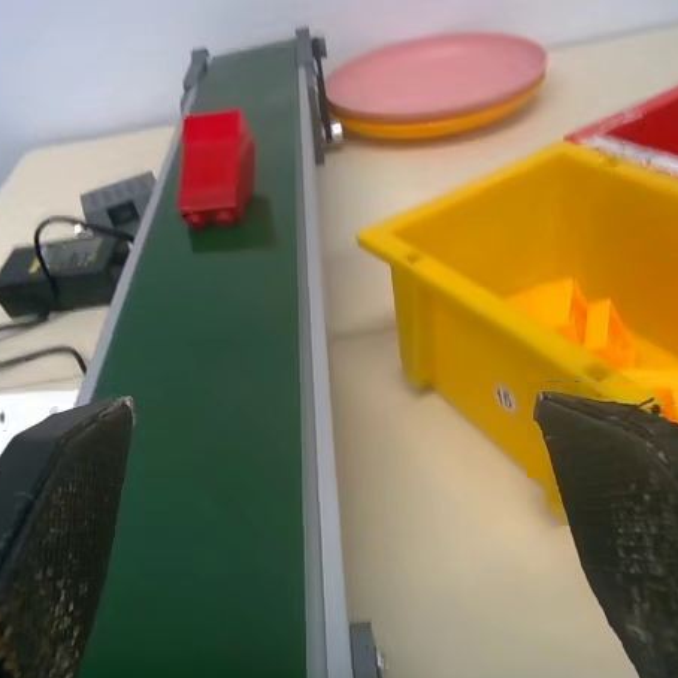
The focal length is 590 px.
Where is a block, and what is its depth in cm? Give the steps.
Location: (212, 166)
Edge pixels: (216, 112), (216, 223)
Apparent size = 223 − 112 = 111 px
Real size ≈ 6.0 cm
Depth = focal length × real size / apparent size = 590 × 6.0 / 111 = 31.9 cm
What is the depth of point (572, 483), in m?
0.089
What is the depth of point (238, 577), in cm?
15.8
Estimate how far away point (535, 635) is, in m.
0.194
